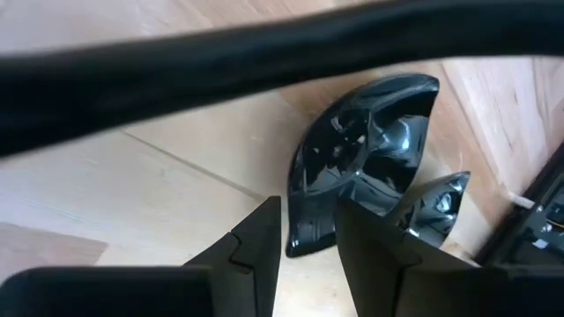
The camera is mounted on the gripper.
Depth estimate for the glossy black plate at (361, 163), please.

It's 13.9 cm away.

Point (197, 15) nearer to the lens than point (260, 121)? (yes/no)

yes

How far is point (178, 207) from me, looking through this camera?

That's 12.3 cm.

